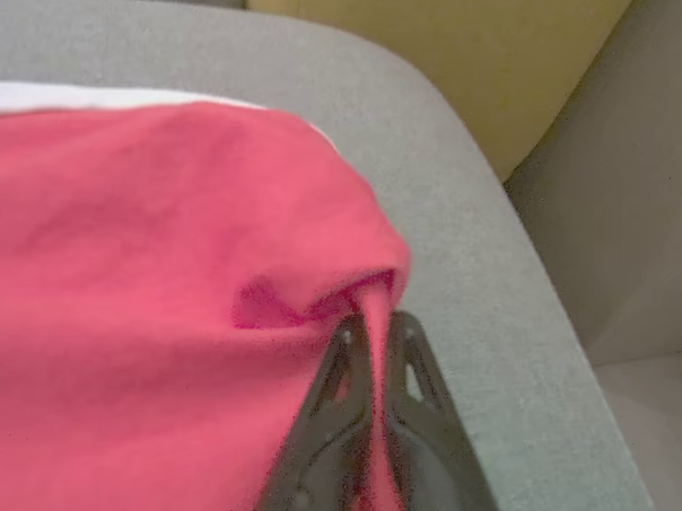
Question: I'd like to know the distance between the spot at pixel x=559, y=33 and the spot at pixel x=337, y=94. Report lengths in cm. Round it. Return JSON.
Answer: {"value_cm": 25}

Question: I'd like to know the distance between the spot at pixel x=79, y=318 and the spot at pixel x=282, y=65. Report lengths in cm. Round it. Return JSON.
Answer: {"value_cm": 19}

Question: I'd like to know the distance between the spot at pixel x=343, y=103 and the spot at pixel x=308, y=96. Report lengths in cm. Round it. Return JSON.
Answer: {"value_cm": 2}

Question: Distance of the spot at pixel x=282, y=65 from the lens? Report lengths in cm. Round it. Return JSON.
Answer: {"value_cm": 29}

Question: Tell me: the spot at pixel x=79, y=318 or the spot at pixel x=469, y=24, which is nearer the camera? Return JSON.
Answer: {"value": "spot at pixel x=79, y=318"}

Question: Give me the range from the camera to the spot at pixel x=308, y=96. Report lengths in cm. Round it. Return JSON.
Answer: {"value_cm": 28}

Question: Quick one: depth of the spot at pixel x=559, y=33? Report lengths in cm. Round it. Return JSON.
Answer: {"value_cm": 44}

